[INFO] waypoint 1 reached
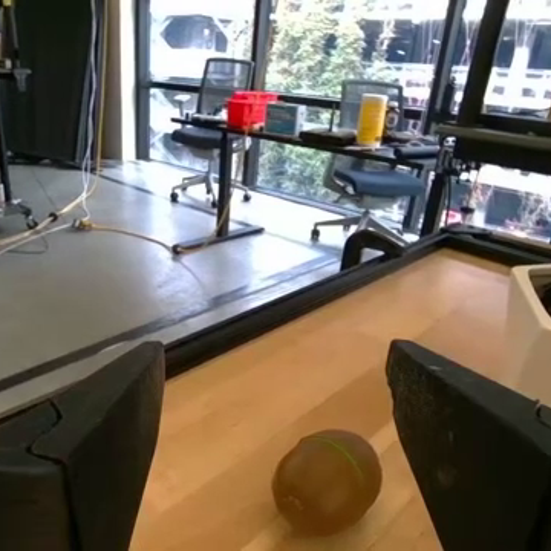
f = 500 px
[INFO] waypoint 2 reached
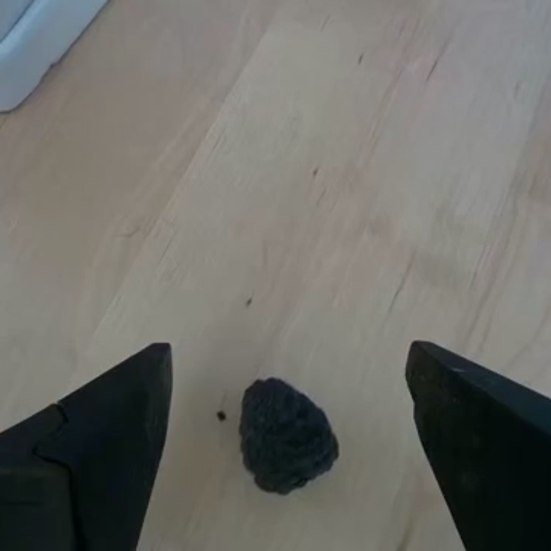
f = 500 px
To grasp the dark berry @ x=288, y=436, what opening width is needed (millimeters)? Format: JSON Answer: {"value_mm": 23}
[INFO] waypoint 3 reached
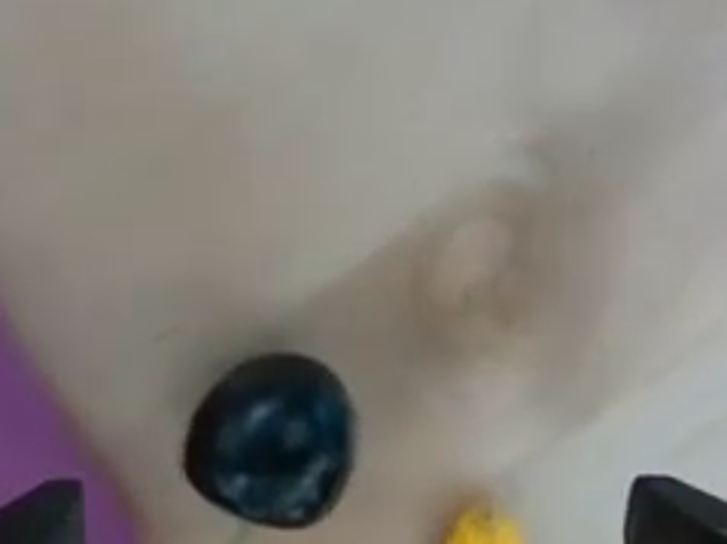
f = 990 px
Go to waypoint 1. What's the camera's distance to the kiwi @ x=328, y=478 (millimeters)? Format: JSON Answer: {"value_mm": 261}
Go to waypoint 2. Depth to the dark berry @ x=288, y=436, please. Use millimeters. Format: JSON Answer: {"value_mm": 123}
